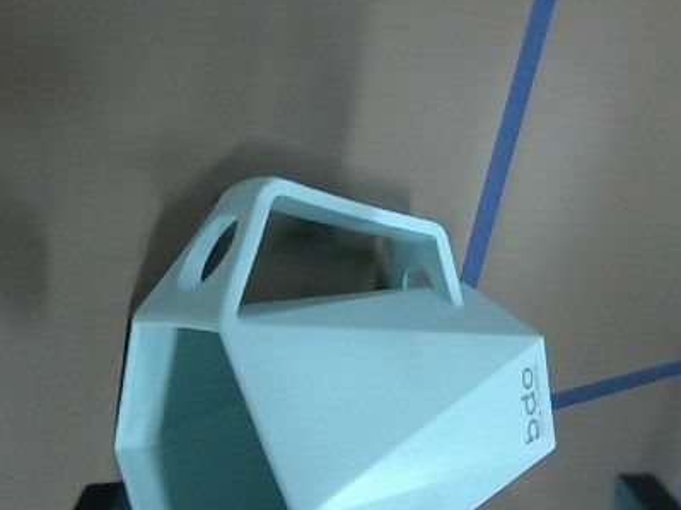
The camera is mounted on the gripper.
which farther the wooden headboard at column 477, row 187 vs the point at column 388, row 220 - Not found
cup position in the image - column 335, row 449
